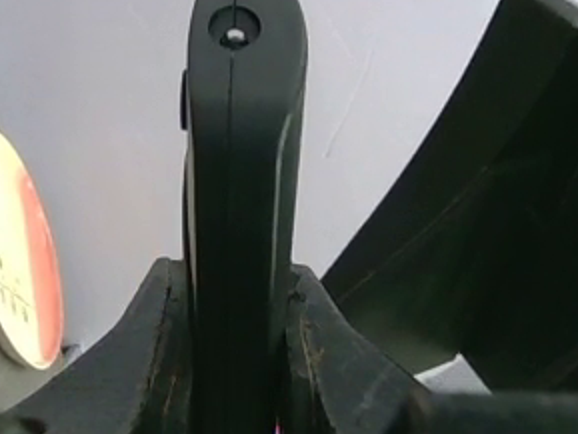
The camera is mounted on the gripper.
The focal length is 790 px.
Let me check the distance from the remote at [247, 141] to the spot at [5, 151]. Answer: 66.0cm
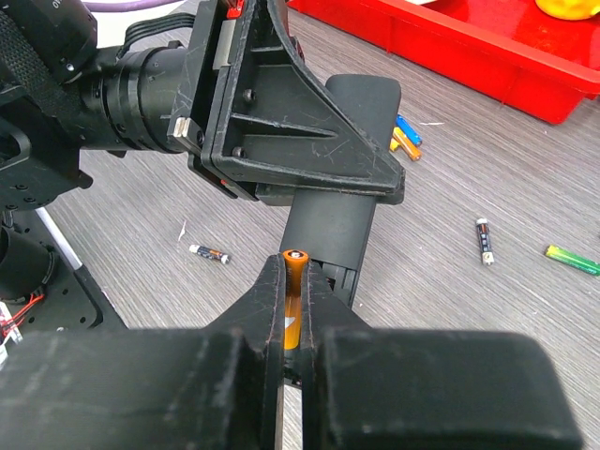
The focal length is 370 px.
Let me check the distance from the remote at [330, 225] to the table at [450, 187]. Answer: 24.3cm
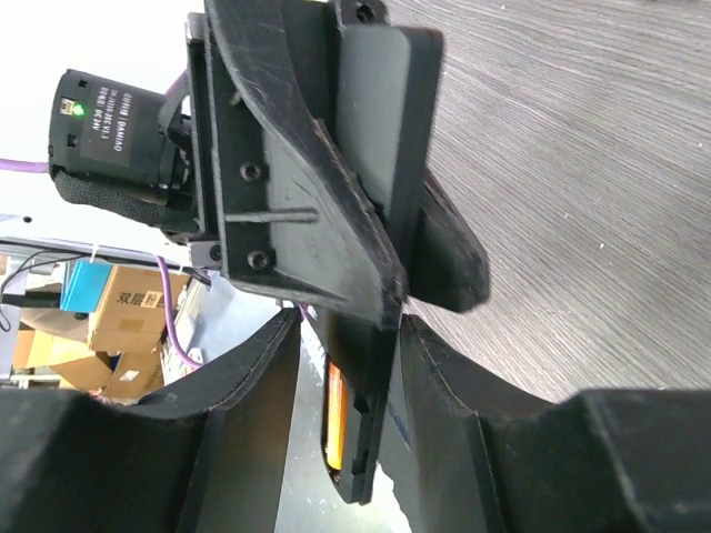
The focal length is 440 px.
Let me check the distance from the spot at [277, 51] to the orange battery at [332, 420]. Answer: 12.0cm
